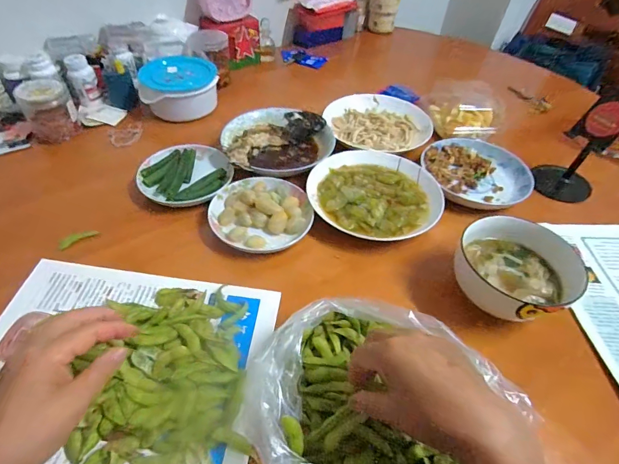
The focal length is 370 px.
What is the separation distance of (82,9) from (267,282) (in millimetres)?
868

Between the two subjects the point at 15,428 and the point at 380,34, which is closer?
the point at 15,428

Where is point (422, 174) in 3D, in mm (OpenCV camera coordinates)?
(184, -93, 626)

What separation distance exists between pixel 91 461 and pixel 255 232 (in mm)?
325

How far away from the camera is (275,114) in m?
0.72

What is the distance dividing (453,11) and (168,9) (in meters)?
0.97

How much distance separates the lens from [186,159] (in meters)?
0.60

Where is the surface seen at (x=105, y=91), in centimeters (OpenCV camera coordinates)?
(-44.8, -30.7, 78.7)

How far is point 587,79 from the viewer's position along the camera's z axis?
4.109 feet

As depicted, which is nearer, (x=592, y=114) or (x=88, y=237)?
(x=88, y=237)

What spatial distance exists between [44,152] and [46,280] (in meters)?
0.34

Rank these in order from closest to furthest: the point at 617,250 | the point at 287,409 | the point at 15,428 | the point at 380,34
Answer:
the point at 15,428
the point at 287,409
the point at 617,250
the point at 380,34

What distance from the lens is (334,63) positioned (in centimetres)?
108.2

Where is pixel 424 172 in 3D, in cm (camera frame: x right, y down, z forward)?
(18.7, -9.7, 62.8)

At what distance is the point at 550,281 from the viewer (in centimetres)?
47.0

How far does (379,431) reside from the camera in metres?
0.33

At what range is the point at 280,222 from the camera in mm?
538

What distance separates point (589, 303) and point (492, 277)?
0.15m

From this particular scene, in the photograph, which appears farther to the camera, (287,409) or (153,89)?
(153,89)

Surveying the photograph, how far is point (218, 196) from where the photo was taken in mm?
561

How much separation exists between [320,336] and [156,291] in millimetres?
221

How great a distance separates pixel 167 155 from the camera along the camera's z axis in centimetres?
62.1

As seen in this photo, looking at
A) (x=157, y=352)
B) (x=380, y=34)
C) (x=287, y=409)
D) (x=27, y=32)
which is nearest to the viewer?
(x=287, y=409)
